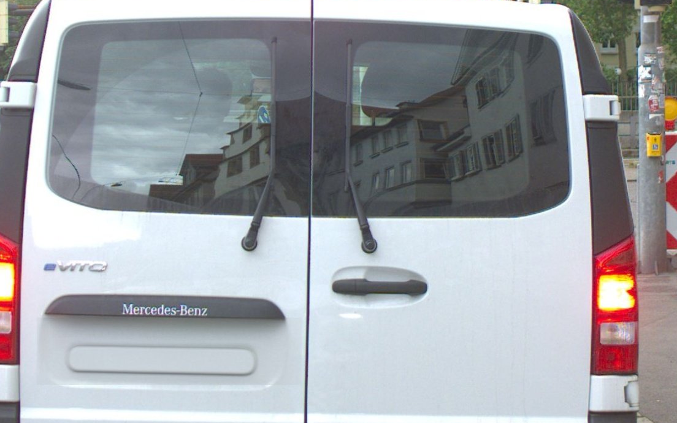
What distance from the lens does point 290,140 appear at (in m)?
5.49

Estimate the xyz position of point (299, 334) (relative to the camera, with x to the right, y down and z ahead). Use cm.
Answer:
(-10, 32, 545)

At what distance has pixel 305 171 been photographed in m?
5.48

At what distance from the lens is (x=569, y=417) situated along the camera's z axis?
549cm

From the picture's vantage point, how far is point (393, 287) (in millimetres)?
5432

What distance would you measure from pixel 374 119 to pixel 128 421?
101 centimetres

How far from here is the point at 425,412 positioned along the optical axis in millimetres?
5455

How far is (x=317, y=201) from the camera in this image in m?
5.41

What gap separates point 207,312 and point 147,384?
0.24 meters

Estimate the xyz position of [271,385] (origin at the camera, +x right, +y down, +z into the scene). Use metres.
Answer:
(-0.17, 0.45, 5.47)

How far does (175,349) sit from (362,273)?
0.52m

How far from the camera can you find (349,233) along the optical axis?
5448 mm

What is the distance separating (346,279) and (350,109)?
439mm

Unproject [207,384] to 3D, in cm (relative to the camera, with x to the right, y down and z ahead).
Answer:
(-34, 44, 539)

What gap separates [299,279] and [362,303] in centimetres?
17

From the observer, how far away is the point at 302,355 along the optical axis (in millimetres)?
5464

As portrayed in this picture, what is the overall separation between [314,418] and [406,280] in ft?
1.41

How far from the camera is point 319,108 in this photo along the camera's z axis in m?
5.42
